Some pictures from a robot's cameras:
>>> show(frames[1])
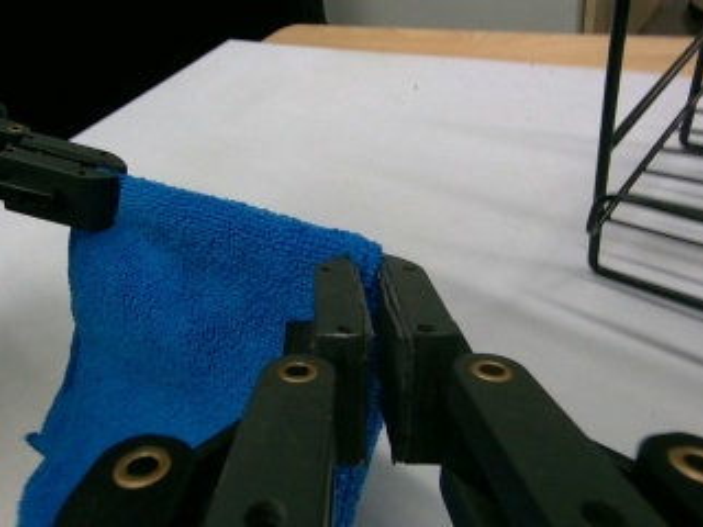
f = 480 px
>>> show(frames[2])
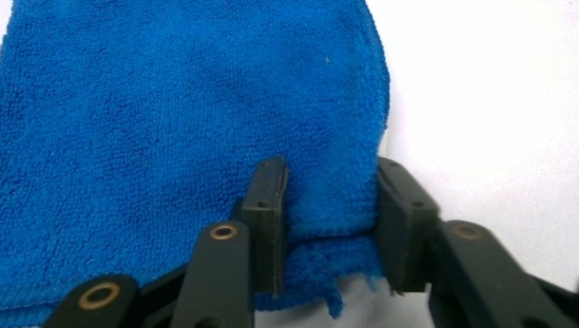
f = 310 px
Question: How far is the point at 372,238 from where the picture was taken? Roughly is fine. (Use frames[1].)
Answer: About 28 centimetres

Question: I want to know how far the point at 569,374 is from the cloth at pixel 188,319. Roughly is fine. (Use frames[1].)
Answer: About 15 centimetres

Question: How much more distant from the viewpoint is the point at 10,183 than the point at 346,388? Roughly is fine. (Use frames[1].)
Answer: About 9 centimetres

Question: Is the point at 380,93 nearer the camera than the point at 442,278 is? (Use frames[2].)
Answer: No

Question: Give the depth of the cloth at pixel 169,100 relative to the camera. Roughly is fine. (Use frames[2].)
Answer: About 11 centimetres

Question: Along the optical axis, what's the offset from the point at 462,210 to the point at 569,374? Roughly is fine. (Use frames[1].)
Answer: About -8 centimetres

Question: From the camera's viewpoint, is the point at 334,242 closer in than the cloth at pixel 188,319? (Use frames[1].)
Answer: Yes

